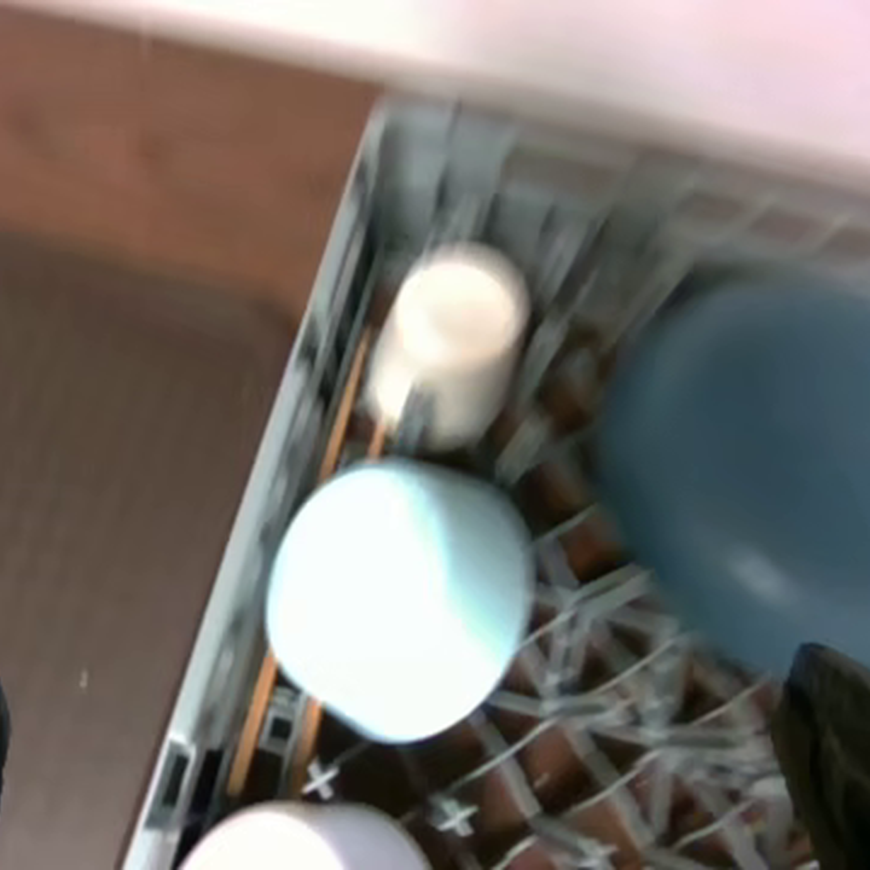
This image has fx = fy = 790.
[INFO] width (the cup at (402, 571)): 11 centimetres
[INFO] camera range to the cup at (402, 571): 30 centimetres
